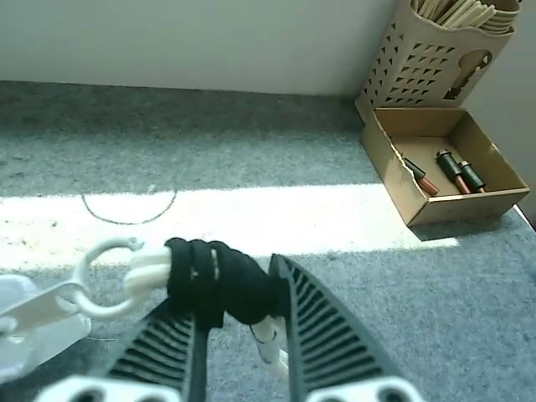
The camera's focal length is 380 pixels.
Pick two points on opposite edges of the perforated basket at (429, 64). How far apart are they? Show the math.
Physical span: about 14.0 cm
Edges: (379, 50), (471, 88)
Span in pixels = sqrt((471 - 379)^2 + (88 - 50)^2) = 100 px
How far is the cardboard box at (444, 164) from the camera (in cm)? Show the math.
Physical span: about 17.0 cm
Edges: (414, 108), (473, 218)
Span in pixels = sqrt((473 - 414)^2 + (218 - 108)^2) = 125 px
Depth = focal length * physical span / span in pixels = 380 * 17.0 / 125 = 51.7 cm
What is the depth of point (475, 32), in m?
0.445
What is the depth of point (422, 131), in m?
0.545
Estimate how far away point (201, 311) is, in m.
0.103
